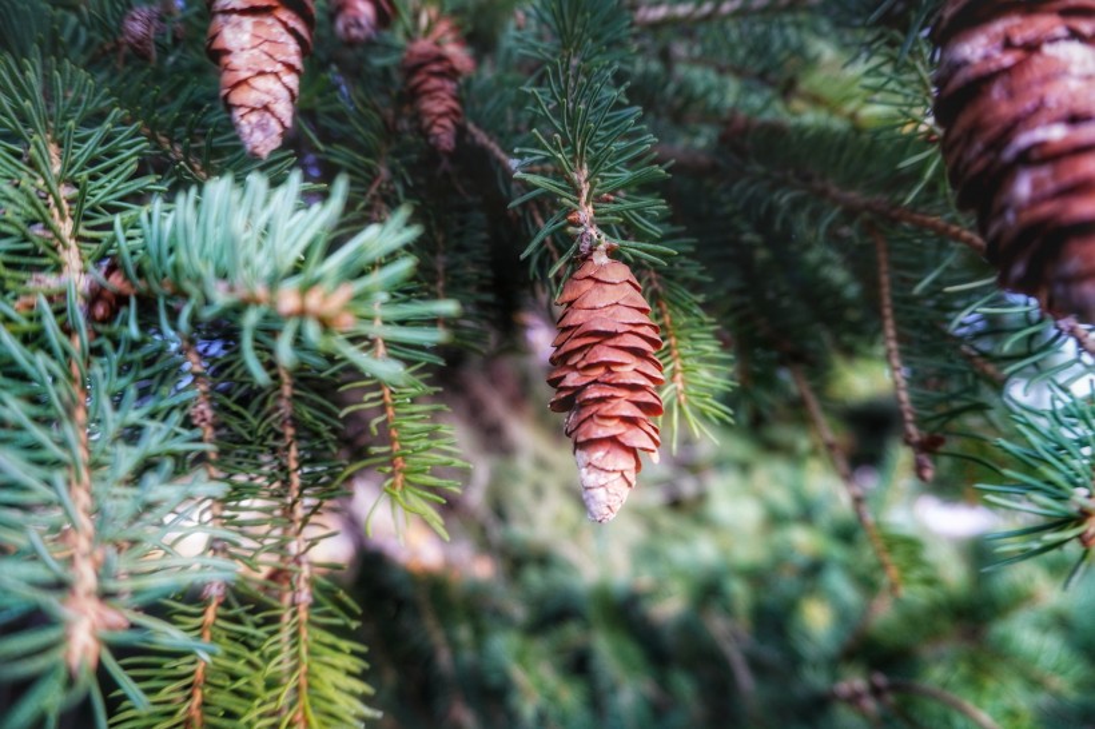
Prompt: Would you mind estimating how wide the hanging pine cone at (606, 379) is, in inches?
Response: Around 1.0 in, I'd say.

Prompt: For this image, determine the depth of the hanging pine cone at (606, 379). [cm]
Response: Estimated at 16.8 cm.

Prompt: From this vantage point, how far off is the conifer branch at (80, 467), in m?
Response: Around 0.125 m.

